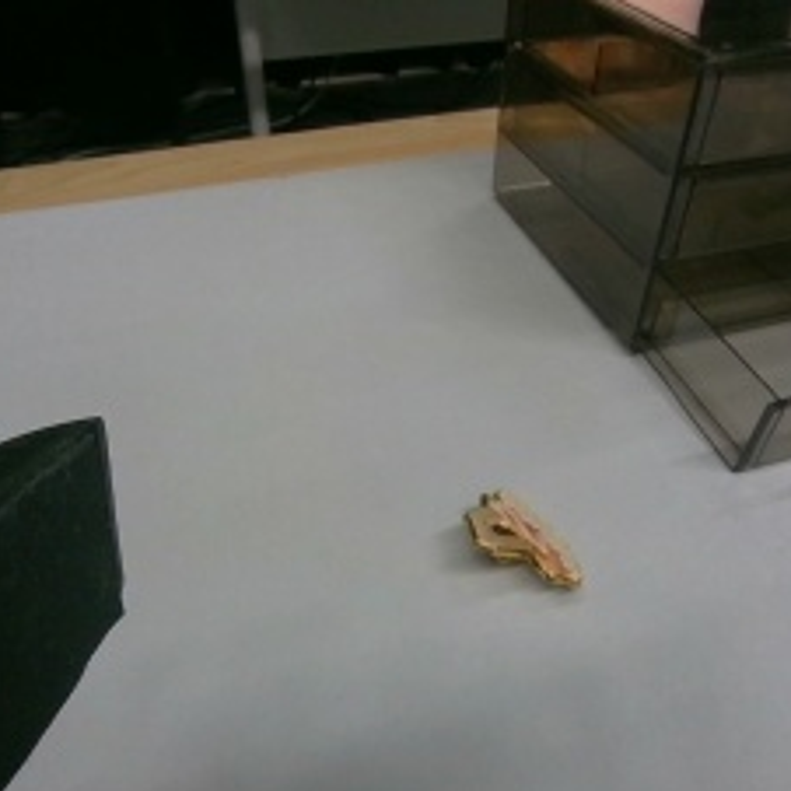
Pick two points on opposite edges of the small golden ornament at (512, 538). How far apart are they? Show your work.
Actual size ≈ 3.2 cm
Opposite edges: (479, 505), (561, 587)
Size in the image = √((561 - 479)² + (587 - 505)²) = 116 px
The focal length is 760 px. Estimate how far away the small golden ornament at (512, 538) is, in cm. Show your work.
Depth = focal length × actual size / size in the image = 760 × 3.2 / 116 = 21.0 cm
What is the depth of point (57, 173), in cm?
42.7
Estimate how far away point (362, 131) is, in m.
0.471
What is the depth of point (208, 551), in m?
0.219
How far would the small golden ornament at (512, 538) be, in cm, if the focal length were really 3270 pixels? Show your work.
Depth = focal length × actual size / size in the image = 3270 × 3.2 / 116 = 90.2 cm
